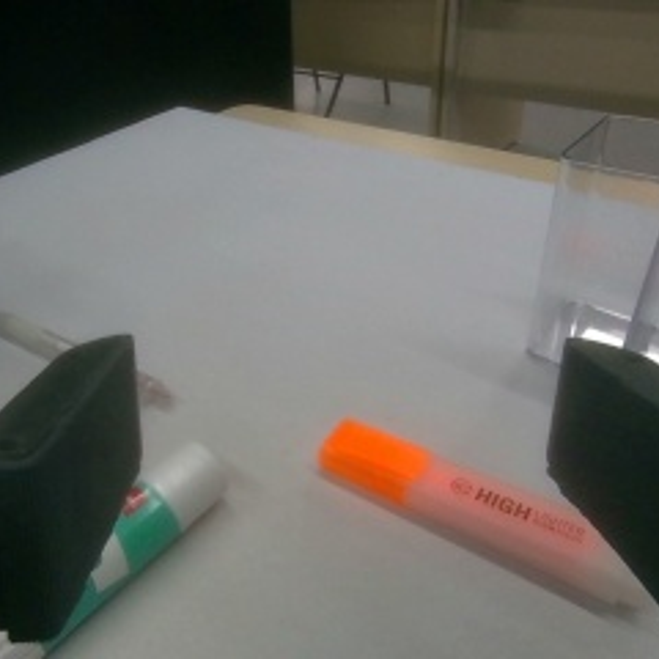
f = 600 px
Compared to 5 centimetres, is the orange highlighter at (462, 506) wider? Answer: no
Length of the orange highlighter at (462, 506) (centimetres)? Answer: around 11.4 centimetres
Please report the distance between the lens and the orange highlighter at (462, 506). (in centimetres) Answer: around 21.4 centimetres
